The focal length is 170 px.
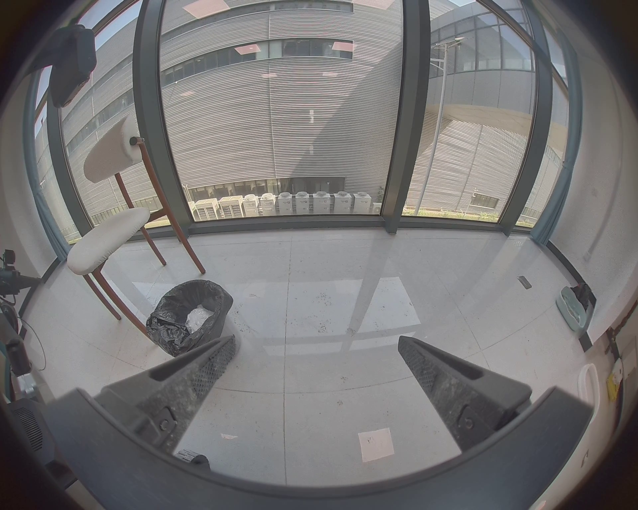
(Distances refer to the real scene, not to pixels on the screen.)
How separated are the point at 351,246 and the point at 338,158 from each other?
535 millimetres

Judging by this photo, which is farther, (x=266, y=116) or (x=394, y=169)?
(x=394, y=169)

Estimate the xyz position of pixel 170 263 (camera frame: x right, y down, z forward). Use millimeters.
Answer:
(-914, 45, 861)

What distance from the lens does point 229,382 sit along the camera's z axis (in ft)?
1.498

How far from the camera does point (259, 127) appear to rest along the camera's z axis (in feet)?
2.602

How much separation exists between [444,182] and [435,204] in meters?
0.178

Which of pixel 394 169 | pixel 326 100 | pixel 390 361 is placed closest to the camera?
pixel 390 361

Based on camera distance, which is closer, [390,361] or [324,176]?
[390,361]

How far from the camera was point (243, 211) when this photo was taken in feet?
3.693

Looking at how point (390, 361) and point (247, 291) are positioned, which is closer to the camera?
point (390, 361)

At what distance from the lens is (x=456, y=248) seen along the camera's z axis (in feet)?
3.303

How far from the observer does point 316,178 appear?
3.351 feet

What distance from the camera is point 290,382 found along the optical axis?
478 mm

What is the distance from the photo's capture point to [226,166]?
2.989ft

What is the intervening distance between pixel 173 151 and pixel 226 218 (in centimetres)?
59.2

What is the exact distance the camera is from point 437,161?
94.2cm

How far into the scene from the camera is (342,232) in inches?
44.32

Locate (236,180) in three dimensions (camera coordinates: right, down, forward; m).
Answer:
(-0.524, -0.482, 0.981)

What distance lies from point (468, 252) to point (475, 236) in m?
0.345

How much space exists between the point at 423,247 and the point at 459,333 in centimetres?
58.1

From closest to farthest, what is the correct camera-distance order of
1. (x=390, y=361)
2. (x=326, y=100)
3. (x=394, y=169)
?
(x=390, y=361) → (x=326, y=100) → (x=394, y=169)

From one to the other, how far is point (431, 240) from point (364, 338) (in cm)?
87.6

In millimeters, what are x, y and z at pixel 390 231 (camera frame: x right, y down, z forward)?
(488, -169, 1112)
